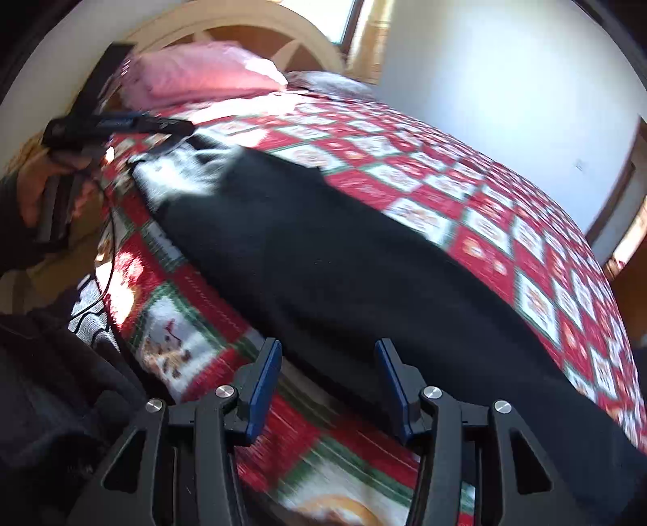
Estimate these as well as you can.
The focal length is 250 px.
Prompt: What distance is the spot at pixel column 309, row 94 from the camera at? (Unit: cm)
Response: around 84.7 centimetres

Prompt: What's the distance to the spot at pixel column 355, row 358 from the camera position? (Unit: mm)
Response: around 137 millimetres

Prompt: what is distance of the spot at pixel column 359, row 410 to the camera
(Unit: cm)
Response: around 12.5 centimetres

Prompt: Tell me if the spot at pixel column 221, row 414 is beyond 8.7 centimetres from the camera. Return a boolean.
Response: false

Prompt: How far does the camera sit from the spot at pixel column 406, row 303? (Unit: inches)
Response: around 6.4 inches

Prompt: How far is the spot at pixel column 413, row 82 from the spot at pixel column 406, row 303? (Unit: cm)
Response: around 249.3 centimetres

